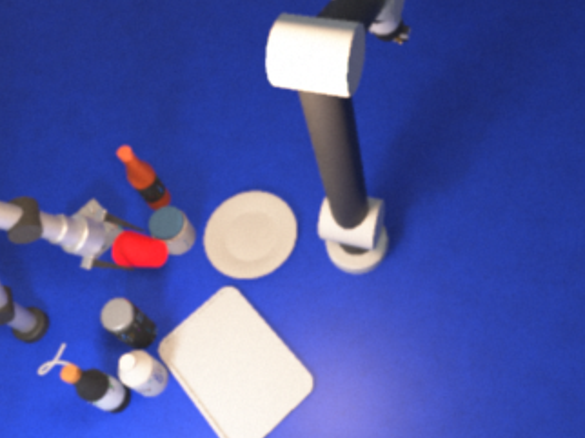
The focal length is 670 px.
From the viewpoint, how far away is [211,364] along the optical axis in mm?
1463

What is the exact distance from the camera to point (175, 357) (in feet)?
4.87

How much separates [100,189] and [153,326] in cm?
42.0

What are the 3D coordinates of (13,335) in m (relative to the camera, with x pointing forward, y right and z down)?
(1.542, -0.625, 0.257)

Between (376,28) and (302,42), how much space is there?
0.46 metres

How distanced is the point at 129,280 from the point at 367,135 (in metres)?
0.67

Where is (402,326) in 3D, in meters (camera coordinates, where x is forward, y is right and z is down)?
(1.429, 0.232, 0.222)

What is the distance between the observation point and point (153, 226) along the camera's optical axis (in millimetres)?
1527

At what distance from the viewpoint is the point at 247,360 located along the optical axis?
145.2 cm

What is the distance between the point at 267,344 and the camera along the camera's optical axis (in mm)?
1460

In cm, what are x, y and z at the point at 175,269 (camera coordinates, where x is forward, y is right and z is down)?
(157.7, -27.2, 11.6)

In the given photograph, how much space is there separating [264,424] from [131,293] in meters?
0.43

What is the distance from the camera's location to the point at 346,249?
1464 mm

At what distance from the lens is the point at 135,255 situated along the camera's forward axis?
4.708ft

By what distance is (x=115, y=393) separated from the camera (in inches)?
54.72

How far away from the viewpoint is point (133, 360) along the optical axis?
1.34 meters

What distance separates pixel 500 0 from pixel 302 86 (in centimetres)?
107.9
